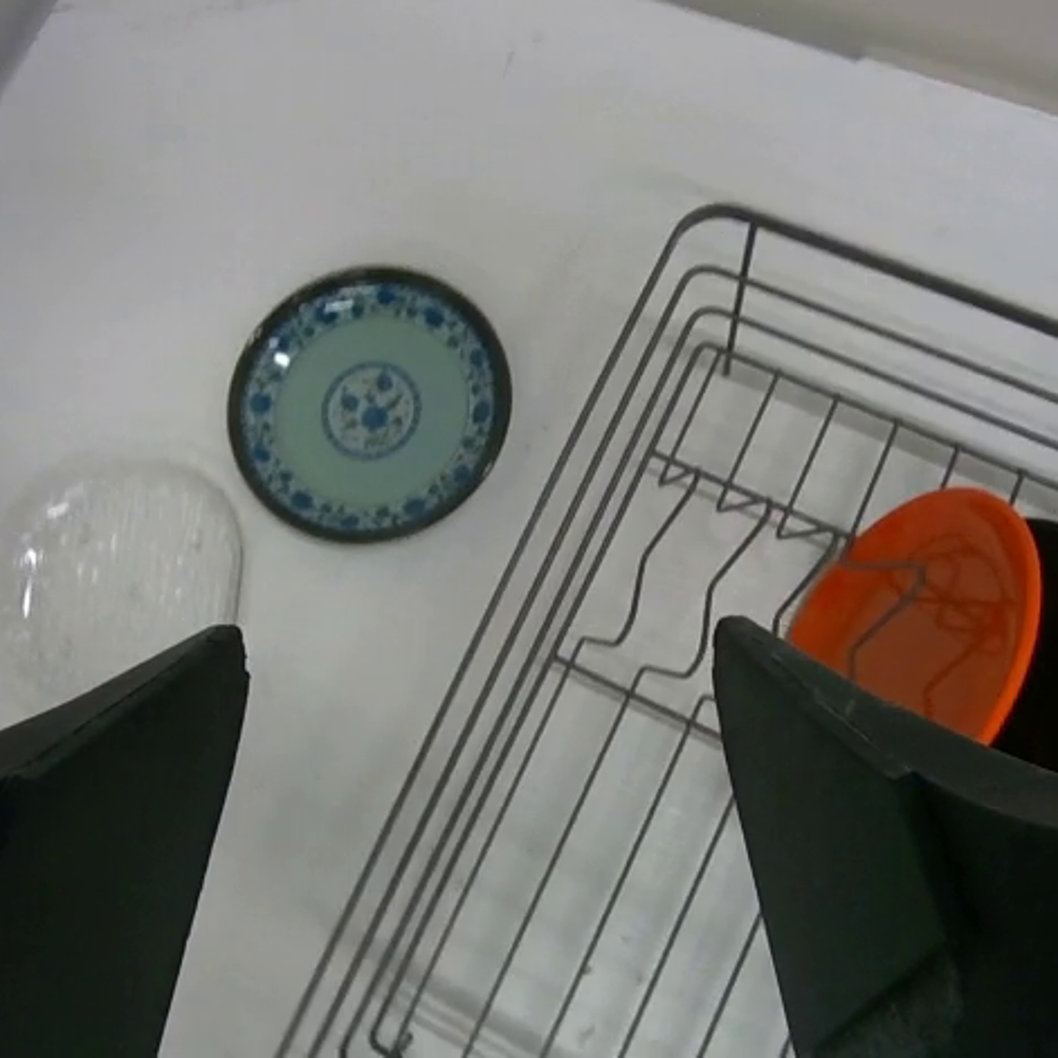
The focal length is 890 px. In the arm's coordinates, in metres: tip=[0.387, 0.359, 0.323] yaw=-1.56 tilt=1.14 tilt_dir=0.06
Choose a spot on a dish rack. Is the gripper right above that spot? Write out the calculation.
Dish rack: pixel (553, 901)
Where the gripper would land: (565, 719)
Gap right in the image ≈ -0.008 m
Gap up in the image ≈ -0.084 m
Image right, in the arm's axes = (cos(yaw), sin(yaw)) = (cos(-1.56), sin(-1.56)) = (0.011, -1.000)
Image up, in the arm's axes = (-sin(yaw), cos(yaw)) = (1.000, 0.011)
Move = gap right × image right + gap up × image up = -0.008 × (0.011, -1.000) + (-0.084) × (1.000, 0.011) = (-0.084, 0.007) m
Goal = tip + move = (0.387, 0.359) + (-0.084, 0.007) = (0.303, 0.366) m
Length of the move = √((-0.084)² + 0.007²) = 0.084 m
Lined up (within 0.02 m)? 0.084 ≥ 0.02, so no
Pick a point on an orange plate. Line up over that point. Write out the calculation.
Orange plate: pixel (946, 652)
Where the gripper would land: (565, 719)
Gap right in the image ≈ 0.143 m
Gap up in the image ≈ 0.016 m
Image right, in the arm's axes = (cos(yaw), sin(yaw)) = (cos(-1.56), sin(-1.56)) = (0.011, -1.000)
Image up, in the arm's axes = (-sin(yaw), cos(yaw)) = (1.000, 0.011)
Move = gap right × image right + gap up × image up = 0.143 × (0.011, -1.000) + 0.016 × (1.000, 0.011) = (0.018, -0.143) m
Goal = tip + move = (0.387, 0.359) + (0.018, -0.143) = (0.405, 0.216) m
Length of the move = √(0.018² + (-0.143)²) = 0.144 m
Lined up before moving (within 0.02 m)? 0.144 ≥ 0.02, so no
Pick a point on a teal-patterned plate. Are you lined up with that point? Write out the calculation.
Teal-patterned plate: pixel (367, 412)
Where the gripper would land: (565, 719)
Gap right in the image ≈ -0.100 m
Gap up in the image ≈ 0.159 m
Image right, in the arm's axes = (cos(yaw), sin(yaw)) = (cos(-1.56), sin(-1.56)) = (0.011, -1.000)
Image up, in the arm's axes = (-sin(yaw), cos(yaw)) = (1.000, 0.011)
Move = gap right × image right + gap up × image up = -0.100 × (0.011, -1.000) + 0.159 × (1.000, 0.011) = (0.158, 0.102) m
Goal = tip + move = (0.387, 0.359) + (0.158, 0.102) = (0.545, 0.461) m
Length of the move = √(0.158² + 0.102²) = 0.188 m
Lined up (within 0.02 m)? 0.188 ≥ 0.02, so no
